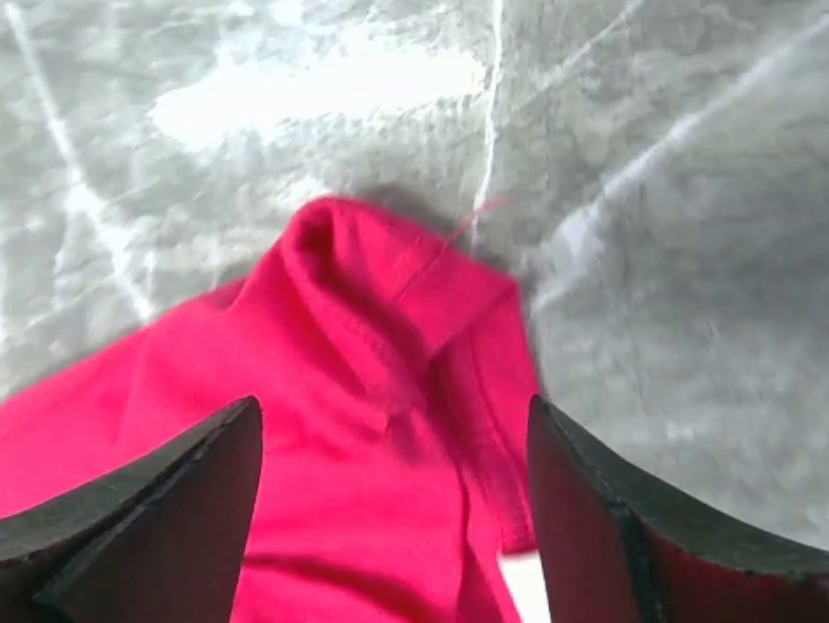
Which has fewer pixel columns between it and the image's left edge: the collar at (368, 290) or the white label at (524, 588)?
The collar.

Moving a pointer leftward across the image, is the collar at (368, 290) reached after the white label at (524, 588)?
Yes.

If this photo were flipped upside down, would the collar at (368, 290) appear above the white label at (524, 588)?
No.

